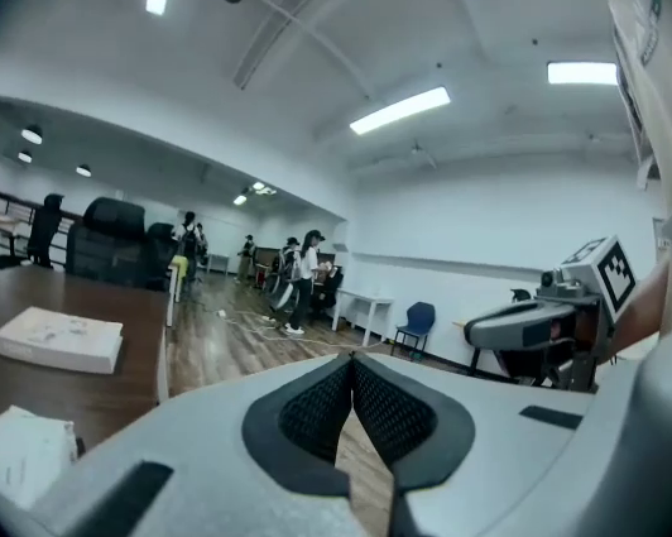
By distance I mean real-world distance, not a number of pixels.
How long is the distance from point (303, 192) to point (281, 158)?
0.686m

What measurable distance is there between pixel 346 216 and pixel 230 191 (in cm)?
396.1

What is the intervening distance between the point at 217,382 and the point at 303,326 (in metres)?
1.944

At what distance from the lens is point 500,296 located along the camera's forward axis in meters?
1.993

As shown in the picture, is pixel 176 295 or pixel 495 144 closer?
pixel 495 144

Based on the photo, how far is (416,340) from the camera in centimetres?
254.8

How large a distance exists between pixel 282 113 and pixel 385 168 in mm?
2105

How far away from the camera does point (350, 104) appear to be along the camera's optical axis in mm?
2253

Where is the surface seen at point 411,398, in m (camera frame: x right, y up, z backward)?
(0.028, -0.050, -0.062)

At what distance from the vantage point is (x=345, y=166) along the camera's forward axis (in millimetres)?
3626

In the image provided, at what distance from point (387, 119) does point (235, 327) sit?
3.295m

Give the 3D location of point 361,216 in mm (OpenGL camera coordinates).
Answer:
(523, 1053, -3750)

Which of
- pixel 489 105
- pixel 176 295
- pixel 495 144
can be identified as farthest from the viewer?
pixel 176 295

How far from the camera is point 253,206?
5.710 metres

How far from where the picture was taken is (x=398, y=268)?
3.128 meters

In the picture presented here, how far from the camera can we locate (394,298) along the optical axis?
311.8 cm

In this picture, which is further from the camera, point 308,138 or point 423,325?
point 308,138

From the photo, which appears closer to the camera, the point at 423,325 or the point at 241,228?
the point at 423,325

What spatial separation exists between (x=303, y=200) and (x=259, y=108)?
5.595 feet

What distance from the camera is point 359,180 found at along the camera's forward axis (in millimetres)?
3921

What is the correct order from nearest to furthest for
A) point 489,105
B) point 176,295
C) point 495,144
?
point 489,105 → point 495,144 → point 176,295

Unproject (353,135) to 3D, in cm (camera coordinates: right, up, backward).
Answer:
(26.9, 224.6, -280.5)

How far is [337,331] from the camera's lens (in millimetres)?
3283
